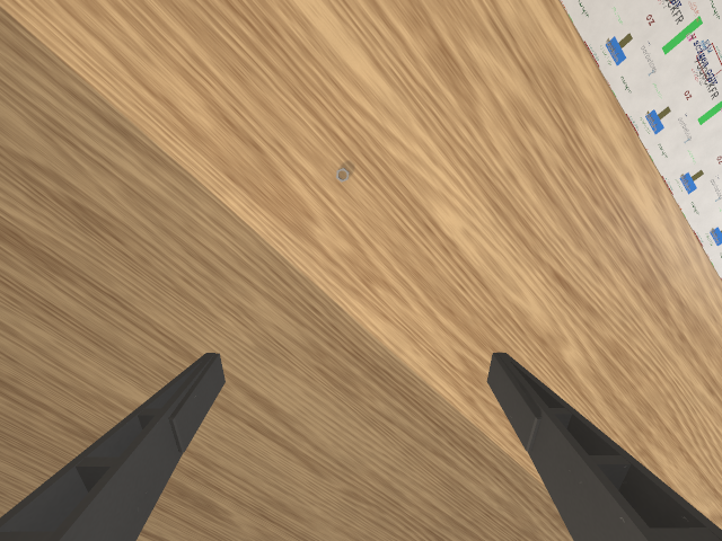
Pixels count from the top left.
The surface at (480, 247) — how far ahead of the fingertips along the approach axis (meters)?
0.172 meters.
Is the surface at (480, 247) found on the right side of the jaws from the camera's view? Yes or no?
Yes.
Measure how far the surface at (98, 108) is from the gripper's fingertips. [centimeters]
28.2 centimeters.
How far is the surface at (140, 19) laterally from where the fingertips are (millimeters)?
150 millimeters left.
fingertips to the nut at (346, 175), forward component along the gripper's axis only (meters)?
0.168 meters.
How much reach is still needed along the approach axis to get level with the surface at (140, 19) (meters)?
0.174 meters.
